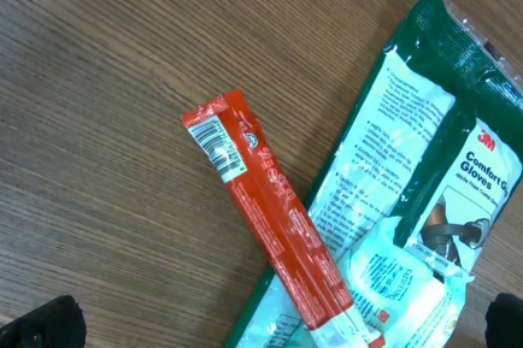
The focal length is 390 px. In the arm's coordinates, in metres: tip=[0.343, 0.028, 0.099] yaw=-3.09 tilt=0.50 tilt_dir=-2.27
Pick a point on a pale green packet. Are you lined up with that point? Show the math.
Pale green packet: pixel (446, 106)
Going straight down, the gripper lands at: (207, 223)
Error right in the picture ≈ 0.139 m
Error up in the picture ≈ 0.064 m
Picture right, in the arm's axes = (cos(yaw), sin(yaw)) = (cos(-3.09), sin(-3.09)) = (-0.999, -0.052)
Picture up, in the arm's axes = (-sin(yaw), cos(yaw)) = (0.052, -0.999)
Move = error right × picture right + error up × picture up = 0.139 × (-0.999, -0.052) + 0.064 × (0.052, -0.999) = (-0.136, -0.071) m
Target = tip + move = (0.343, 0.028) + (-0.136, -0.071) = (0.207, -0.043) m
Distance to move = √((-0.136)² + (-0.071)²) = 0.153 m
Lined up (within 0.02 m)? 0.153 ≥ 0.02, so no
